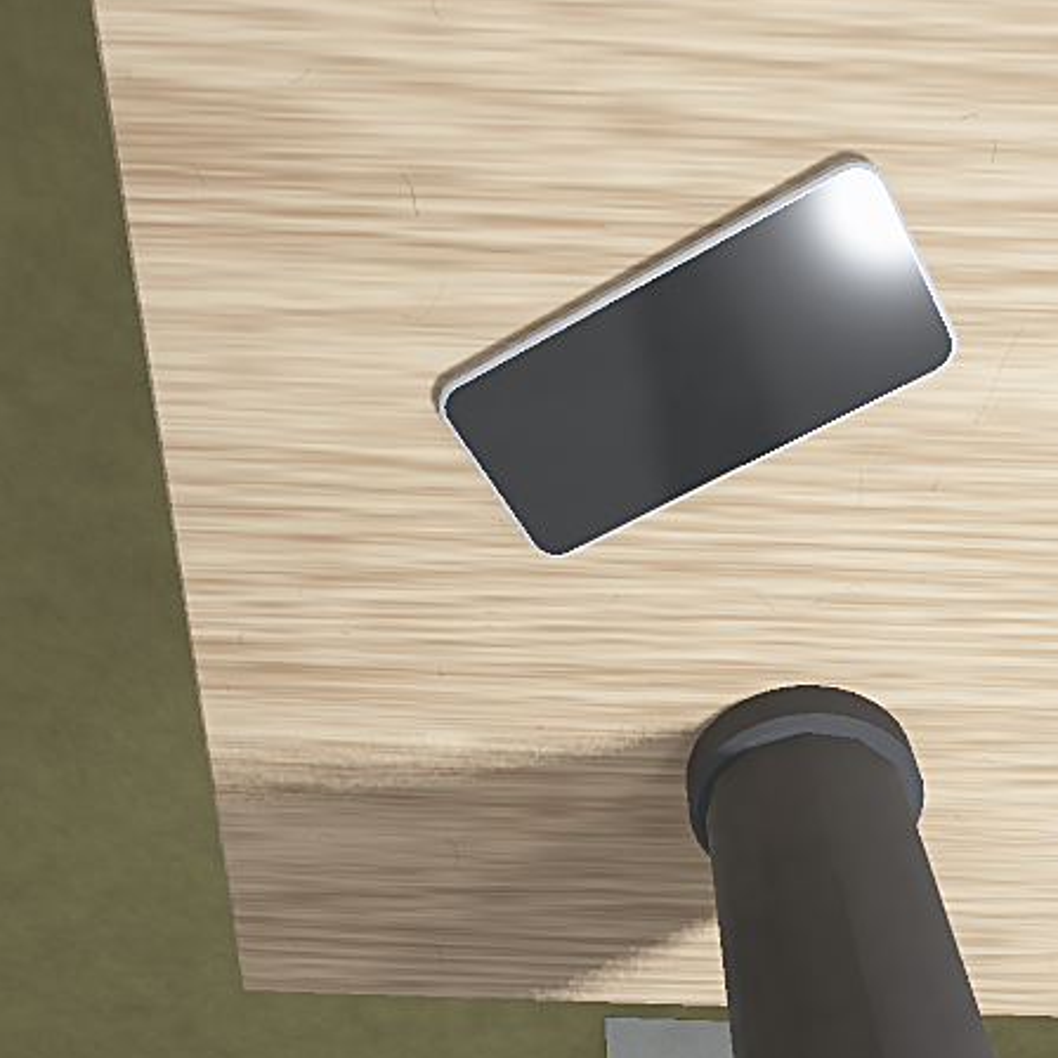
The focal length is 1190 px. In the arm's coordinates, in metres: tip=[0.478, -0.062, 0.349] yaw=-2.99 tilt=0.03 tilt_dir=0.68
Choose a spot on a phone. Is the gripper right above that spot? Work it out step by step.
Phone: pixel (704, 362)
Where the gripper would land: (548, 85)
Error right in the picture ~ 0.048 m
Error up in the picture ~ -0.084 m
Picture right, in the arm's axes = (cos(yaw), sin(yaw)) = (cos(-2.99), sin(-2.99)) = (-0.989, -0.151)
Picture up, in the arm's axes = (-sin(yaw), cos(yaw)) = (0.151, -0.989)
Move = error right * picture right + error up * picture up = 0.048 * (-0.989, -0.151) + (-0.084) * (0.151, -0.989) = (-0.060, 0.076) m
Target = tip + move = (0.478, -0.062) + (-0.060, 0.076) = (0.418, 0.014) m
Distance to move = sqrt((-0.060)**2 + 0.076**2) = 0.097 m
Lined up (within 0.02 m)? 0.097 >= 0.02, so no
